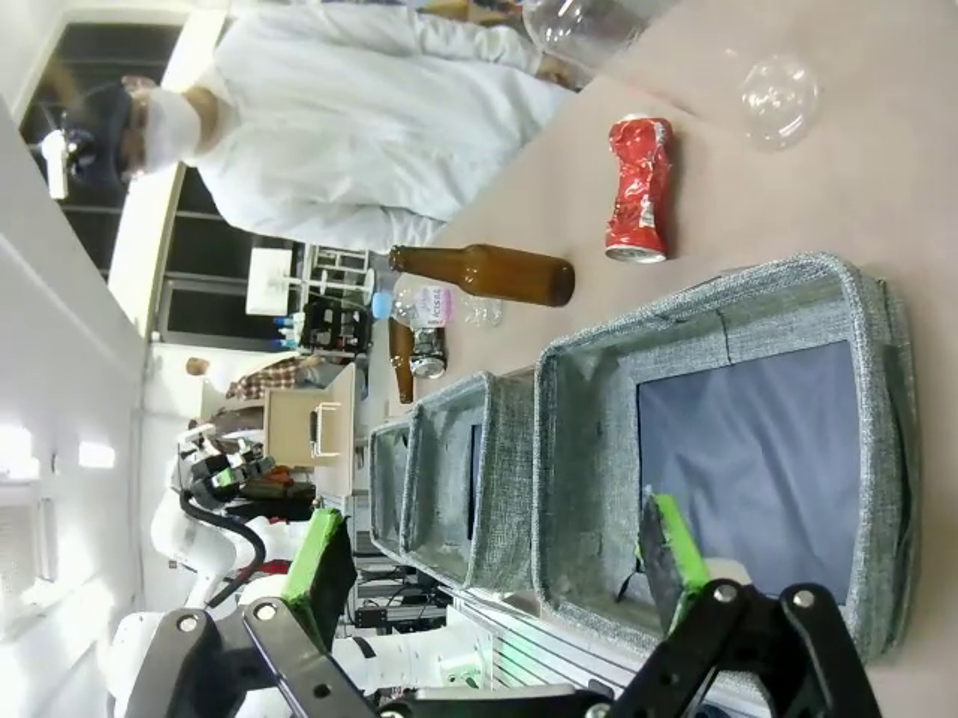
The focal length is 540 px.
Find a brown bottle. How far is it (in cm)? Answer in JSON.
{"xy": [487, 269], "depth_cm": 51.8}
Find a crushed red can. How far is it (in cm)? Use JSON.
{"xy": [639, 141], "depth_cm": 41.4}
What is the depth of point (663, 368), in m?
0.41
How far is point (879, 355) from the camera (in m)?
0.21
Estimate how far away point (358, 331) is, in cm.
462.5
